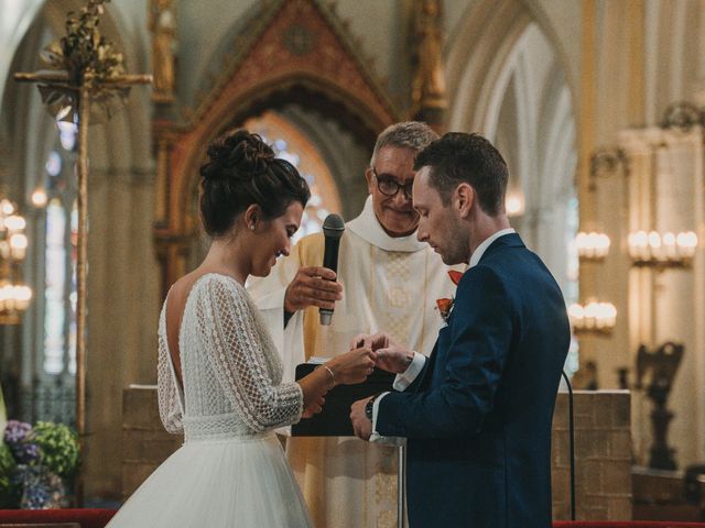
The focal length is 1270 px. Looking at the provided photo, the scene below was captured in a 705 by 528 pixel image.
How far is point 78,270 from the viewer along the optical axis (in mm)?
6543

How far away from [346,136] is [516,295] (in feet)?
65.1

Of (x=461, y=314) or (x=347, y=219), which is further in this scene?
(x=347, y=219)

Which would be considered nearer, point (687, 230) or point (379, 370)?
point (379, 370)

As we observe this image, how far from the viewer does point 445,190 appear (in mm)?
3338

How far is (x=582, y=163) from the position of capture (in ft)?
51.4

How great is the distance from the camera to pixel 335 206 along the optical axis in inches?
912

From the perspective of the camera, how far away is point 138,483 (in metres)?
6.39

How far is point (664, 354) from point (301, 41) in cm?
580

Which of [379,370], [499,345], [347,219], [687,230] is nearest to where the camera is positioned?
[499,345]

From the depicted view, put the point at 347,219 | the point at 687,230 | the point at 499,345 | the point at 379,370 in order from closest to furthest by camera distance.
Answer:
1. the point at 499,345
2. the point at 379,370
3. the point at 687,230
4. the point at 347,219

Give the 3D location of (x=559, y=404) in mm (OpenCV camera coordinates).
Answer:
(1024, 696, 6301)

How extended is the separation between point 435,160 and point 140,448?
346 cm

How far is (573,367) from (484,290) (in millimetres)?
20961

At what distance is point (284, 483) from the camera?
355 centimetres

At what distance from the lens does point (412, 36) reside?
52.5 ft

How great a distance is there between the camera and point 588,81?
50.7ft

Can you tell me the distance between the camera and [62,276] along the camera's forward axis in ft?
71.1

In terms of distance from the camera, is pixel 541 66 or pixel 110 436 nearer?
pixel 110 436

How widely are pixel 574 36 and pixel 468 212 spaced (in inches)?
509

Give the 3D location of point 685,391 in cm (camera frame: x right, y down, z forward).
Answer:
(397, 152, 1516)

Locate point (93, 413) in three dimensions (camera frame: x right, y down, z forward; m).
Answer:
(-3.50, 2.01, 17.14)

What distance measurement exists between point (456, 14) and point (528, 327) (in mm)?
13978
